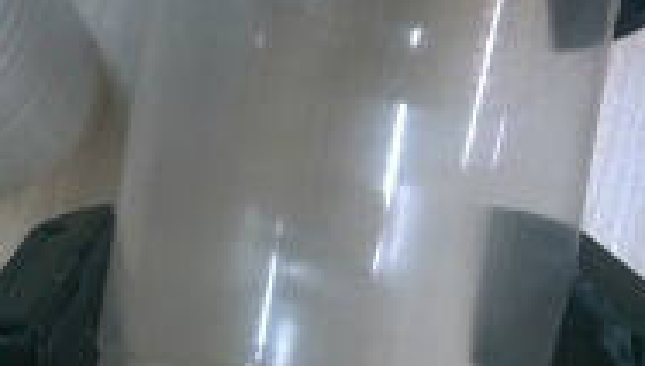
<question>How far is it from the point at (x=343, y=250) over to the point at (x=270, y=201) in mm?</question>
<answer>About 9 millimetres apart.</answer>
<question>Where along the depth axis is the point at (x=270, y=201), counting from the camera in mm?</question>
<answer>It's roughly 80 millimetres from the lens.</answer>
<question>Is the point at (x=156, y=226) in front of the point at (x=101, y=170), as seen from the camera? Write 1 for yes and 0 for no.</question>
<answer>1</answer>
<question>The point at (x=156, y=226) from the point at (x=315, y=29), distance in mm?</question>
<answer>28 millimetres or so.</answer>
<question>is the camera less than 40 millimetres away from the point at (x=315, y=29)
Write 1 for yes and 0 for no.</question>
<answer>0</answer>
